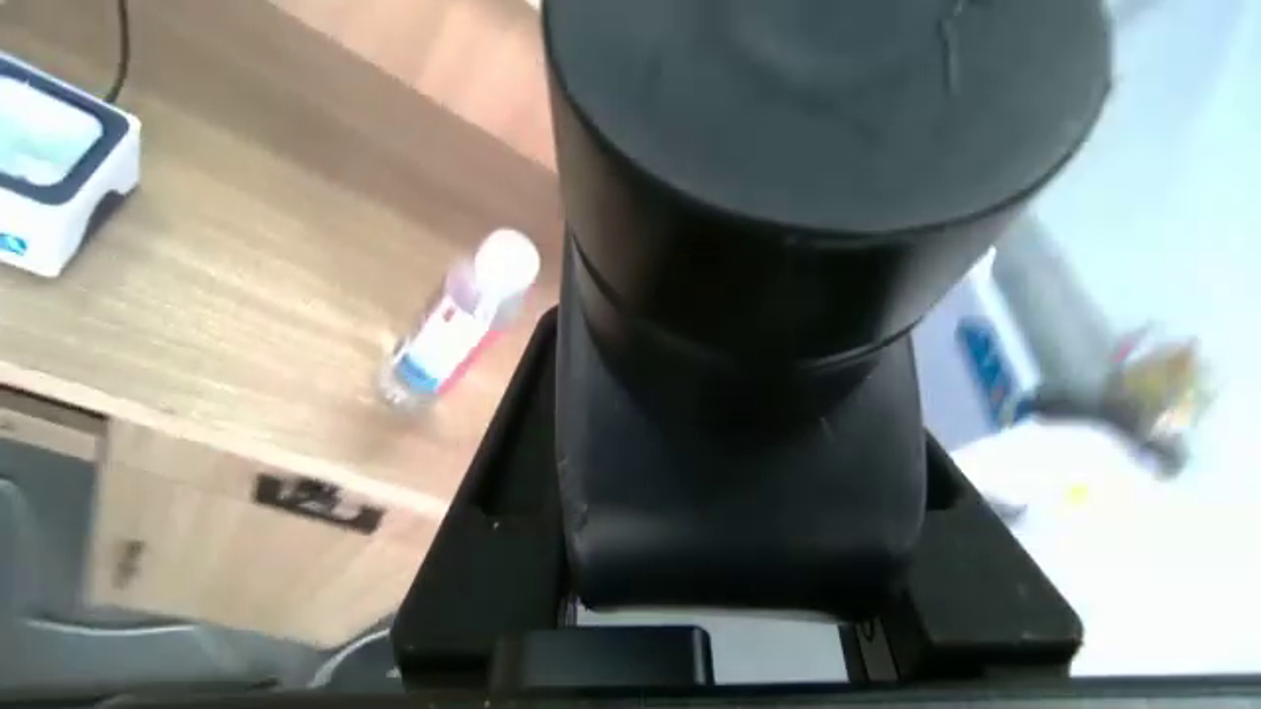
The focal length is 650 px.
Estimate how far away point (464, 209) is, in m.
0.701
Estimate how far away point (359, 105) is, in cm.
67.3
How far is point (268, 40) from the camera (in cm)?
63.6
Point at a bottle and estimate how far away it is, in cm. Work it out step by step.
Pixel: (458, 322)
Endpoints: (437, 300), (487, 342)
Size in the image = sqrt((487 - 437)**2 + (342 - 300)**2) = 65 px
Real size ~ 4.5 cm
Distance from the camera = focal length * real size / size in the image = 650 * 4.5 / 65 = 45.0 cm
